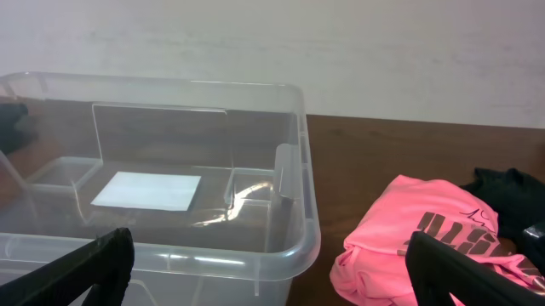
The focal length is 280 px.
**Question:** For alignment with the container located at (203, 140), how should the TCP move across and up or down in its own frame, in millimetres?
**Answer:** 96 to the left and 76 down

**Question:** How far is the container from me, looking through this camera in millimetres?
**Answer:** 389

